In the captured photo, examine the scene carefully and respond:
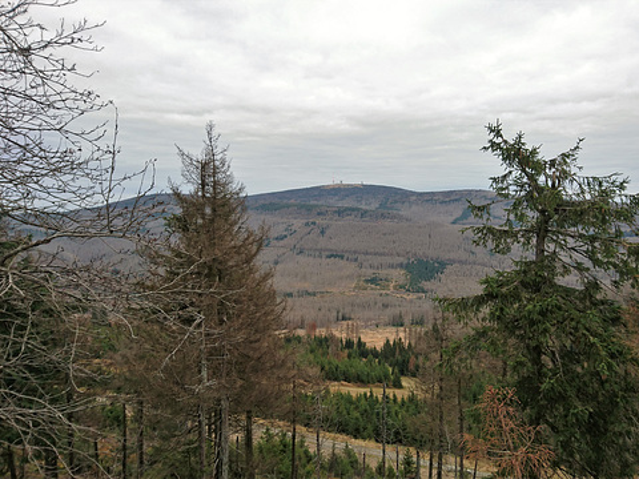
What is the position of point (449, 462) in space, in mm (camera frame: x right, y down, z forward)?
(9704, 16549, 26753)

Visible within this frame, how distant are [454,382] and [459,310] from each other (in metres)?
11.2

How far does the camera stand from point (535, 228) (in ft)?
22.3

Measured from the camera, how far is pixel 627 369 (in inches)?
227

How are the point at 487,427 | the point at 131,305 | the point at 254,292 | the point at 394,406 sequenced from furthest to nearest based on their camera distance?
the point at 394,406, the point at 254,292, the point at 487,427, the point at 131,305

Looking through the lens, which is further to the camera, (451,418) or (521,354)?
(451,418)

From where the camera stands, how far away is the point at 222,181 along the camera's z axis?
10311 mm

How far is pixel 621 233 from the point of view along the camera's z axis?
617 centimetres

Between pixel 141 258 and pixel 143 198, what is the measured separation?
63 cm

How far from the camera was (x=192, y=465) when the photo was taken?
11145 millimetres

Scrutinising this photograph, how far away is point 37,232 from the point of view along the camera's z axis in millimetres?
3852

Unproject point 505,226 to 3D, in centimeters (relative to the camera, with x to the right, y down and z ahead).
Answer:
(388, -26, 740)

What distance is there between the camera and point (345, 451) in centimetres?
2342

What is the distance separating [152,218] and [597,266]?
730 centimetres

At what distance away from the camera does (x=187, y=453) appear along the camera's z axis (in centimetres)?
1143

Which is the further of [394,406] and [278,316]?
[394,406]

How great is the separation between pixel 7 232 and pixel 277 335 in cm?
892

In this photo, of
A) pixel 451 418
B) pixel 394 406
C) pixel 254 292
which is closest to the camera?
pixel 254 292

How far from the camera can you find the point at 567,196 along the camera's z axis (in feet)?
21.0

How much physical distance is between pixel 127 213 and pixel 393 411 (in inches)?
1189

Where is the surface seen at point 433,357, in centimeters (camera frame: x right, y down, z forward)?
(518, 532, 1634)

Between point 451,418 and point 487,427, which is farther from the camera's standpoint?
point 451,418

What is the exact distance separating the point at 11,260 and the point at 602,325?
328 inches
